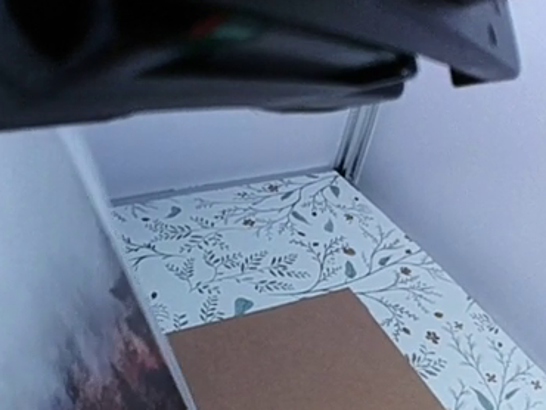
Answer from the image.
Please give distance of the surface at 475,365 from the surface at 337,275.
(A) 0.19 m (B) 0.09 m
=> A
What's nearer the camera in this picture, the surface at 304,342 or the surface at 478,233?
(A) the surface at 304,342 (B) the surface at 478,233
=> A
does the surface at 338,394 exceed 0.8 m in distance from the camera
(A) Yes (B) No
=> B
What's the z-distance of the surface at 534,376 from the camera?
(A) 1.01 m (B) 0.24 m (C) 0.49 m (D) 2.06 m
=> C
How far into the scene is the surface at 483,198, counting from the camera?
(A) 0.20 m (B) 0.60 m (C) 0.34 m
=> B
